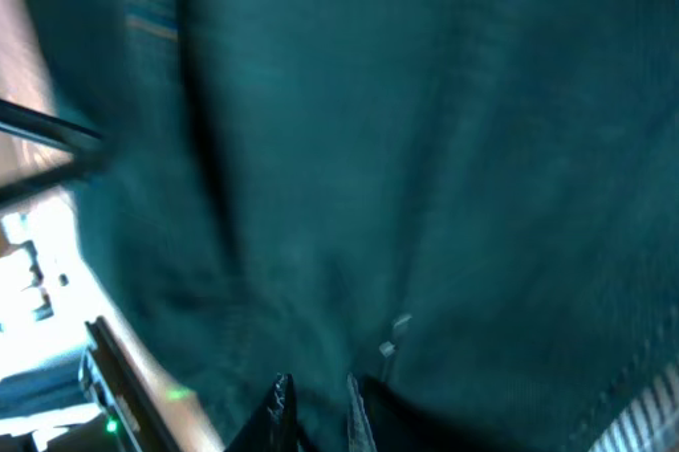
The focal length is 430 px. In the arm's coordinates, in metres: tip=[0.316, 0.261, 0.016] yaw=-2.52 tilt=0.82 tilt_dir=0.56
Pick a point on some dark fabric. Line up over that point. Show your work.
Dark fabric: pixel (466, 165)
Where the gripper would land: (408, 343)
Error right in the picture ≈ 0.011 m
Error up in the picture ≈ 0.049 m
Picture right, in the arm's axes = (cos(yaw), sin(yaw)) = (cos(-2.52), sin(-2.52)) = (-0.813, -0.582)
Picture up, in the arm's axes = (-sin(yaw), cos(yaw)) = (0.582, -0.813)
Move = error right × picture right + error up × picture up = 0.011 × (-0.813, -0.582) + 0.049 × (0.582, -0.813) = (0.020, -0.046) m
Target = tip + move = (0.316, 0.261) + (0.020, -0.046) = (0.336, 0.215) m
Length of the move = √(0.020² + (-0.046)²) = 0.050 m
Lined up to begin with (within 0.02 m)? 0.050 ≥ 0.02, so no
